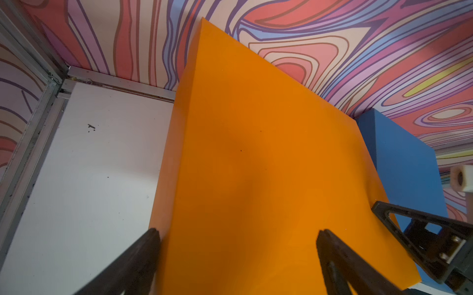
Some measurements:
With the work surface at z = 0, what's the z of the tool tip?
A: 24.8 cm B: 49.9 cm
A
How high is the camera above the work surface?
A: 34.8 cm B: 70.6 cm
A
